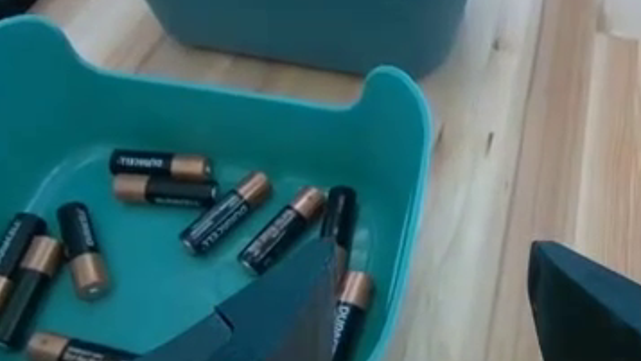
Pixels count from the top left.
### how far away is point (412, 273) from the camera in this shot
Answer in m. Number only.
0.268

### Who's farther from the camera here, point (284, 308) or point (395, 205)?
point (395, 205)

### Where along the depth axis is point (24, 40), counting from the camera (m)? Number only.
0.273

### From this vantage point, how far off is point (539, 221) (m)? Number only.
0.277

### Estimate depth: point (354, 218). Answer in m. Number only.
0.279

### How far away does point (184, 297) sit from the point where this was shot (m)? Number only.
0.269

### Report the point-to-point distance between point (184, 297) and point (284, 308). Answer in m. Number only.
0.202

